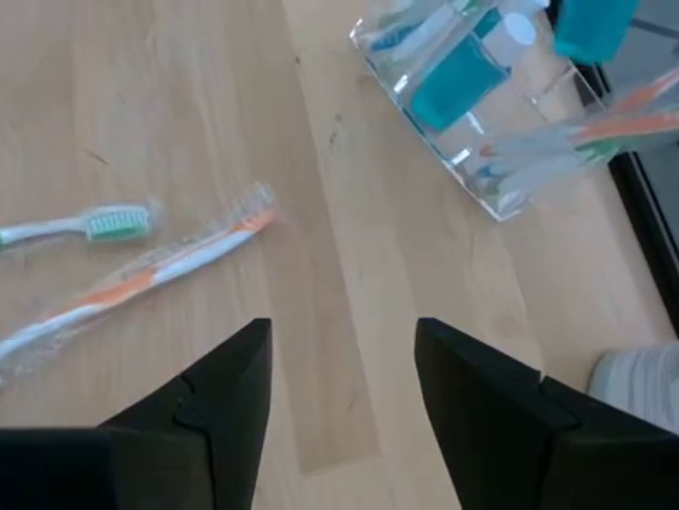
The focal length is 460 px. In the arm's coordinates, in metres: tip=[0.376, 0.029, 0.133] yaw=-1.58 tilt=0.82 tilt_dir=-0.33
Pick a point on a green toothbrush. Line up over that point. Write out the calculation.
Green toothbrush: at (2, 241)
Going straight down, the gripper lands at: (233, 396)
Offset right in the picture ≈ -0.113 m
Offset up in the picture ≈ 0.061 m
Picture right, in the arm's axes = (cos(yaw), sin(yaw)) = (cos(-1.58), sin(-1.58)) = (-0.009, -1.000)
Picture up, in the arm's axes = (-sin(yaw), cos(yaw)) = (1.000, -0.009)
Move = offset right · picture right + offset up · picture up = -0.113 · (-0.009, -1.000) + 0.061 · (1.000, -0.009) = (0.062, 0.112) m
Goal = tip + move = (0.376, 0.029) + (0.062, 0.112) = (0.438, 0.141) m
Length of the move = √(0.062² + 0.112²) = 0.128 m
Lined up before moving (within 0.02 m)? 0.128 ≥ 0.02, so no
